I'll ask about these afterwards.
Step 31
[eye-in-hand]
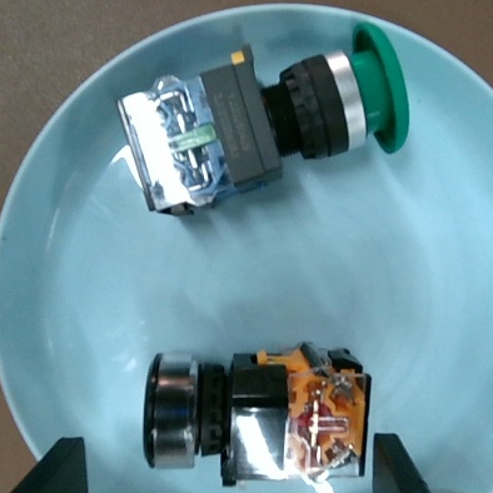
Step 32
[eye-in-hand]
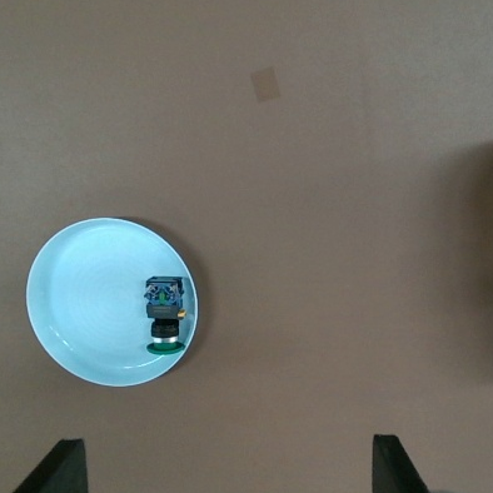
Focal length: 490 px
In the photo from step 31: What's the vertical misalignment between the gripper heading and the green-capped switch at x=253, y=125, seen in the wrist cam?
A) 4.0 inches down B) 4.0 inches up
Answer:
B
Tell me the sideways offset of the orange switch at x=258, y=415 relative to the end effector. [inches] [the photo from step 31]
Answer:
0.4 inches right
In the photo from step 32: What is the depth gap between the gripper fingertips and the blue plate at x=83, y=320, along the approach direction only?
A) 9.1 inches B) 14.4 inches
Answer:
B
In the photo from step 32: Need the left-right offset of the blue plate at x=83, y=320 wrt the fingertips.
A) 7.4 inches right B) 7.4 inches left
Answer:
B
